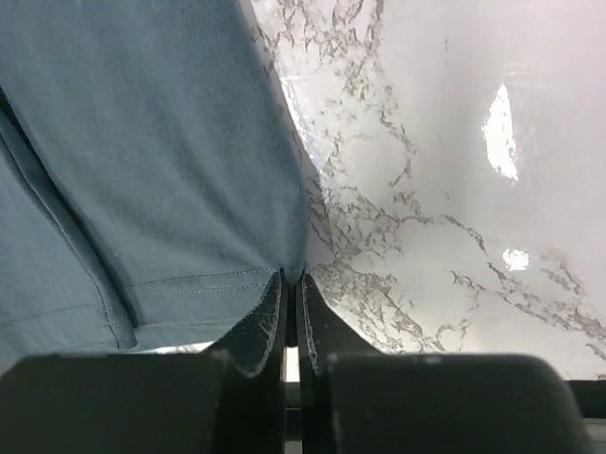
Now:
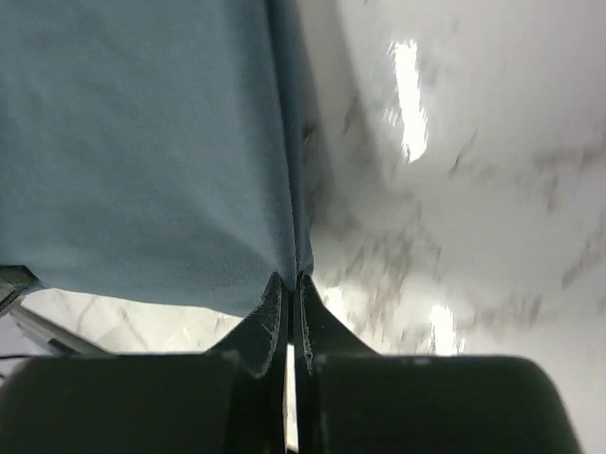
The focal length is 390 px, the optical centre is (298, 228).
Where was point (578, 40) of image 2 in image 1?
out of view
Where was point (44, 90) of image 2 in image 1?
out of view
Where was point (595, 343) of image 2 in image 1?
out of view
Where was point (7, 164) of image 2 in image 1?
out of view
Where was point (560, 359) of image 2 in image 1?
out of view
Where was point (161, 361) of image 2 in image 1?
on the gripper
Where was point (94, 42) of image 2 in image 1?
out of view
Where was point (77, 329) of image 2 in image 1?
out of view
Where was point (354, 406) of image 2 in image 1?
on the gripper
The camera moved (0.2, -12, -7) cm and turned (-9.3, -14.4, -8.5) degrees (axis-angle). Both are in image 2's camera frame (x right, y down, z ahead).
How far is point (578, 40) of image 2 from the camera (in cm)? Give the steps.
Same point in image 1: out of view, so can't triangulate
Estimated depth ≈ 8.9 cm
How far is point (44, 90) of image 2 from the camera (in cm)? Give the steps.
Same point in image 1: out of view, so can't triangulate
Estimated depth ≈ 18.6 cm
